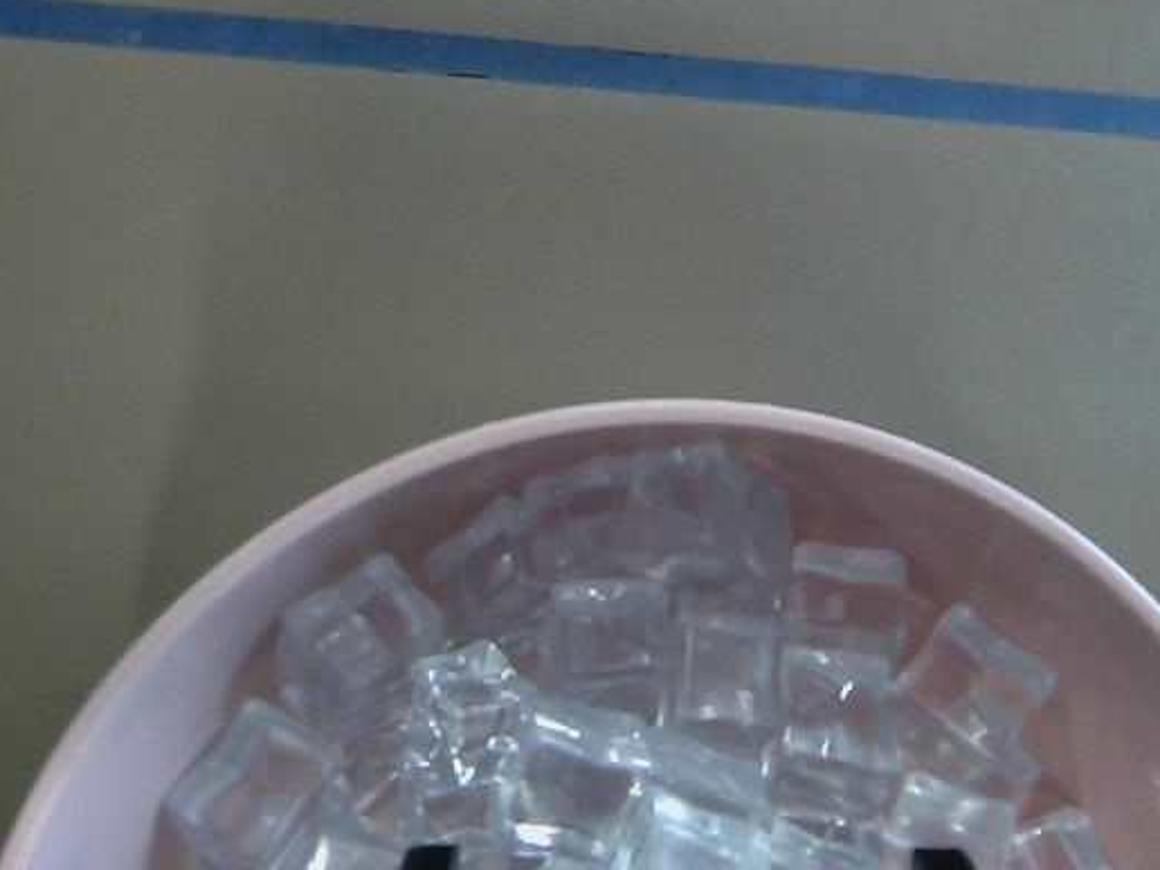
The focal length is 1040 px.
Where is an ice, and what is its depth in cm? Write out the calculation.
Location: (239, 803)
Edge pixels: (203, 757), (300, 825)
Size in the image = sqrt((300 - 203)^2 + (825 - 757)^2) = 118 px
Physical size: about 2.2 cm
Depth = focal length * physical size / size in the image = 1040 * 2.2 / 118 = 19.4 cm
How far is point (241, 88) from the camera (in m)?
0.245
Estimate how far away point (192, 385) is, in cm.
24.3
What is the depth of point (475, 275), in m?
0.248
